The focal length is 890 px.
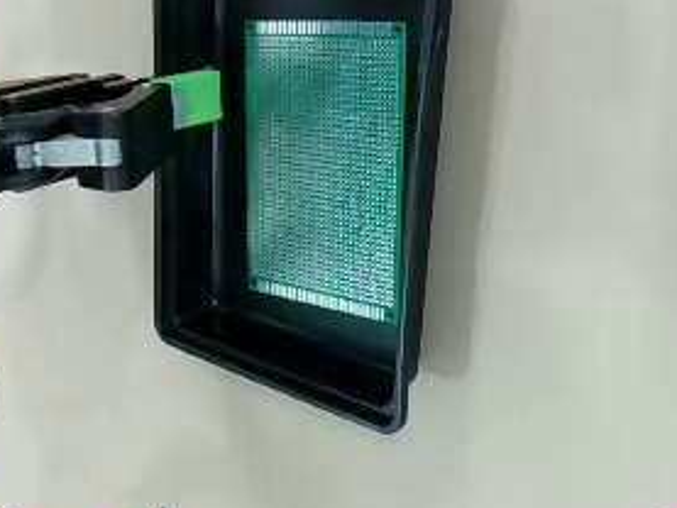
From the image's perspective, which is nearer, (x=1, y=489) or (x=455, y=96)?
(x=455, y=96)

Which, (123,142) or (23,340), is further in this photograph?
(23,340)

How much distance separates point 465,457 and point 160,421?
190 millimetres

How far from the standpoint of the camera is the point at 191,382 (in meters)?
0.44

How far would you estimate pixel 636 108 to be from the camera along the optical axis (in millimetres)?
274

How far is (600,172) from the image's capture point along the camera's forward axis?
28.7 centimetres

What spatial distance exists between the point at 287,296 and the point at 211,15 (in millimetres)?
127

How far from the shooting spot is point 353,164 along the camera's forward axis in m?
0.35

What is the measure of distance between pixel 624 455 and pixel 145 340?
259 millimetres

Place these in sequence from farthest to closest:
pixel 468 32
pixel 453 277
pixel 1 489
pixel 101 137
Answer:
pixel 1 489 > pixel 453 277 > pixel 468 32 > pixel 101 137

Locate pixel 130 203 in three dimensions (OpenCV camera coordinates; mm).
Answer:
(-106, -26, 437)

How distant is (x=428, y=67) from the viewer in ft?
0.92

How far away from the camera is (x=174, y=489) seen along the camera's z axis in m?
0.47

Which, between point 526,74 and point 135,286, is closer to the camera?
point 526,74

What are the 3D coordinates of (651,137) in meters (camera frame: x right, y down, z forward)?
(0.102, -0.039, 0.273)

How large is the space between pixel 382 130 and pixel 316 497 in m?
0.18

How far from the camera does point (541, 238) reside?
1.004 feet

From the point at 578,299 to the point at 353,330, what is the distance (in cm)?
10.2

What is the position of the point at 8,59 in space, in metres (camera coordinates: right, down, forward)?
(-0.194, -0.114, 0.480)

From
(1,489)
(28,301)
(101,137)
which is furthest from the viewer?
(1,489)

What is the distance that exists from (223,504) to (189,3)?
0.834ft

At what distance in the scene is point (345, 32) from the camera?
334 millimetres

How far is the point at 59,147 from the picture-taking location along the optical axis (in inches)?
11.08
